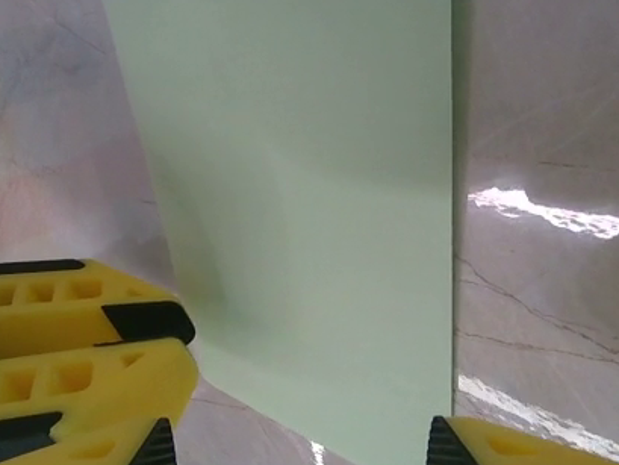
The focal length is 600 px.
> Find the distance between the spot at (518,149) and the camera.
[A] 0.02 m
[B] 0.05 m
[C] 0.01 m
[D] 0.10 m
[D] 0.10 m
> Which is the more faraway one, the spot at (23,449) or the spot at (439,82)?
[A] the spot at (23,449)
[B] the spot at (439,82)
[A] the spot at (23,449)
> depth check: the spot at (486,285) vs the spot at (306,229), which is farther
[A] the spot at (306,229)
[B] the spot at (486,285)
[A] the spot at (306,229)
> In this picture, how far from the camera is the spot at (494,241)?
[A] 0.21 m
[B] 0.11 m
[B] 0.11 m
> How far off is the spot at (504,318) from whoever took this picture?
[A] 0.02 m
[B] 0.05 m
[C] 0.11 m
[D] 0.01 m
[C] 0.11 m
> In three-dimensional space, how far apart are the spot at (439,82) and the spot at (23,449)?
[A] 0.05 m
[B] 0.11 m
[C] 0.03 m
[B] 0.11 m
